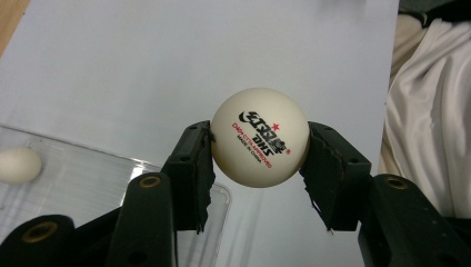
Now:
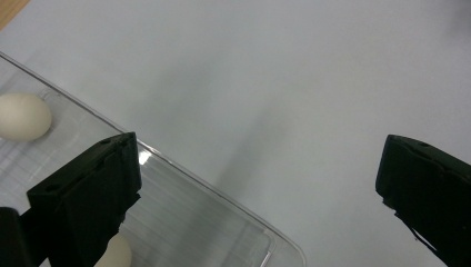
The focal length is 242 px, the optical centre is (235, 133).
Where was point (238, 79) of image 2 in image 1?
[174, 88]
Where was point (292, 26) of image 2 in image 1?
[205, 35]
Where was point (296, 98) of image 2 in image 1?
[221, 90]
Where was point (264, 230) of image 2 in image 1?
[222, 191]
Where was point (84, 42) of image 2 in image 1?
[48, 94]
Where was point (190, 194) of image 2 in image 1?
hidden
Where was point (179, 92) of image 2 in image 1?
[133, 111]
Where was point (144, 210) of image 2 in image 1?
hidden
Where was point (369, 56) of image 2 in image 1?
[268, 42]
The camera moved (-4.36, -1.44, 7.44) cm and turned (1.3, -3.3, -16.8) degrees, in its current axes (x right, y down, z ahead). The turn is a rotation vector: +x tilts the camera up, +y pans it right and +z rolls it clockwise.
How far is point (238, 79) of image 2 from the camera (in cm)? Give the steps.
Match in image 1: (174, 88)
Lens distortion: small
Without the rotation = (174, 88) rotated by (-1.3, 3.3, 16.8) degrees = (203, 81)
Parallax in x = 203 - 238 = -35 px
Pixels from centre = 203 - 235 = -32 px
Depth = (focal length * move right - pixels from centre * move ahead) / parallax = (242 * (-4.36) - (-32) * 7.44) / (-35) = (-1055.12 - (-238.08)) / (-35) = -817.04 / (-35) = 23.3 cm
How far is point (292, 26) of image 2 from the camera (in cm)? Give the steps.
Match in image 1: (205, 35)
Lens distortion: small
Without the rotation = (205, 35) rotated by (-1.3, 3.3, 16.8) degrees = (247, 39)
Parallax in x = 247 - 292 = -45 px
Pixels from centre = 247 - 235 = 12 px
Depth = (focal length * move right - pixels from centre * move ahead) / parallax = (242 * (-4.36) - 12 * 7.44) / (-45) = (-1055.12 - 89.28) / (-45) = -1144.4 / (-45) = 25.4 cm
